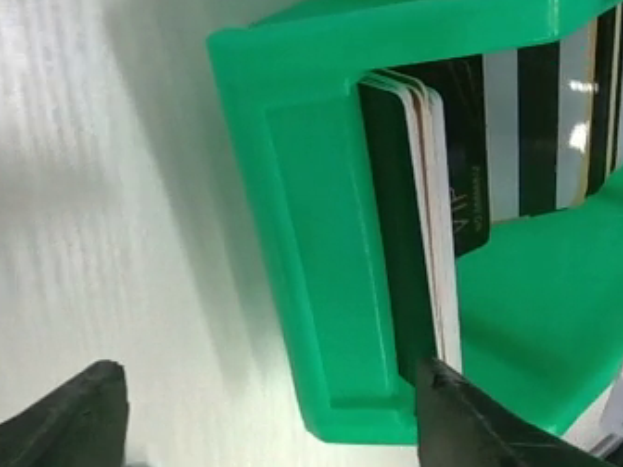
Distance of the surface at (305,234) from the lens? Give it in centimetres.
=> 16.9 centimetres
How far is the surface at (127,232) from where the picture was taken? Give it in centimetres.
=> 17.6 centimetres
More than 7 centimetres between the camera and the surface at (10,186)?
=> Yep
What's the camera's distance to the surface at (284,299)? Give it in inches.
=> 7.1 inches
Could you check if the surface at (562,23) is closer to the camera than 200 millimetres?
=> Yep
